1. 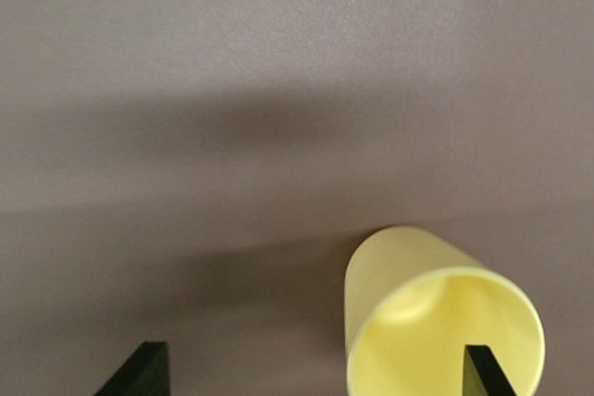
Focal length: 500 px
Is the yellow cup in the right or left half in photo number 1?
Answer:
right
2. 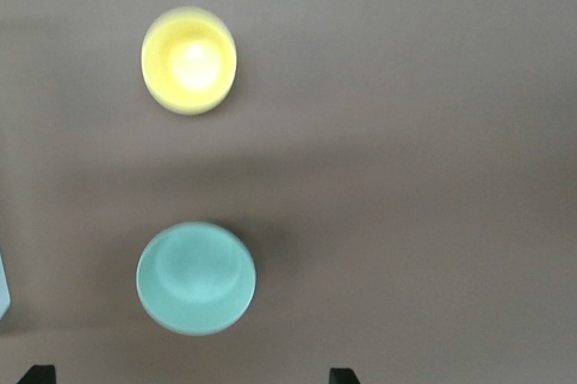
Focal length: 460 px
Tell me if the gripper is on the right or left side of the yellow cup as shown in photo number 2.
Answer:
right
